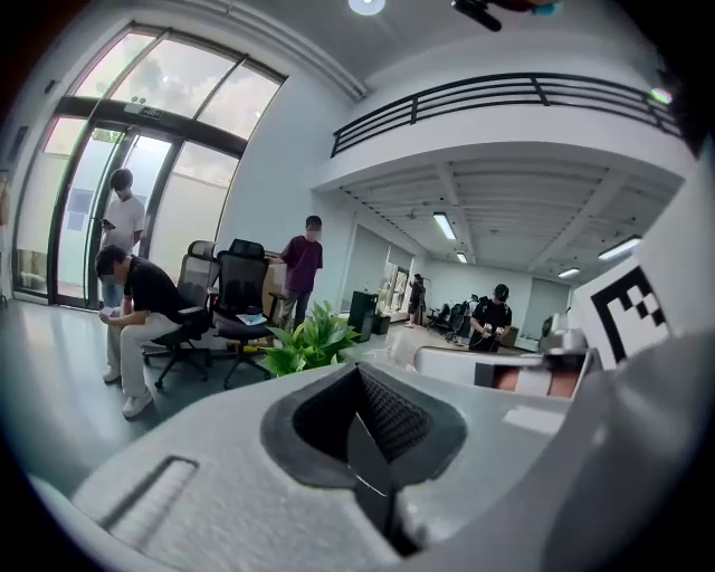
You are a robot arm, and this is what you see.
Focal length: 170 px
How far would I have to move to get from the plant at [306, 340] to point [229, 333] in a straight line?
1.12 m
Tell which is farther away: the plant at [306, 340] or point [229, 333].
Point [229, 333]
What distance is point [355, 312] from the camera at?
3.53 m
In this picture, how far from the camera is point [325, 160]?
2.56 m
